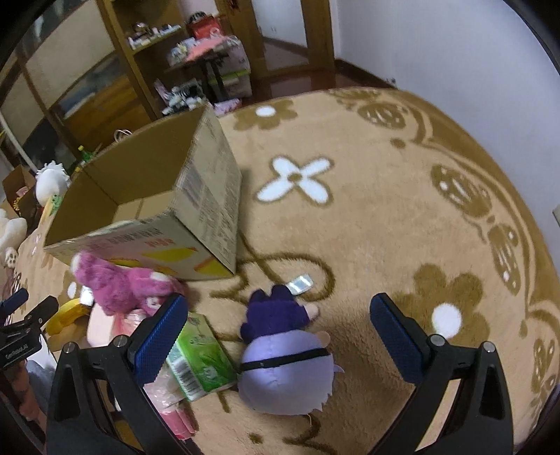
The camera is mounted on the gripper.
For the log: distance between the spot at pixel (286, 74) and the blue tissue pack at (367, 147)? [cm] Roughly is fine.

I'd need a view that shows the blue tissue pack, and this one doesn't.

